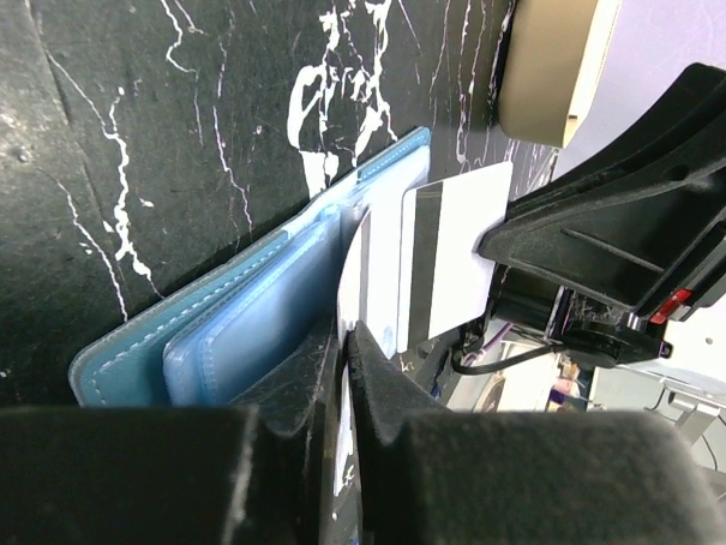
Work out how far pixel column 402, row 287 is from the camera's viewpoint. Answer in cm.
Around 20.2 cm.
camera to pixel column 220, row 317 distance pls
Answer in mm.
The camera is 104 mm from pixel column 220, row 317.
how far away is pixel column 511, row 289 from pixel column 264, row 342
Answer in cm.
That's roughly 37.2 cm.
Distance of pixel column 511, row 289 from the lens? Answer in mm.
Depth: 454 mm.
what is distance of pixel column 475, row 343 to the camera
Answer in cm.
46.5 cm, roughly.
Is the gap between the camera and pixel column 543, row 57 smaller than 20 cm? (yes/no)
no
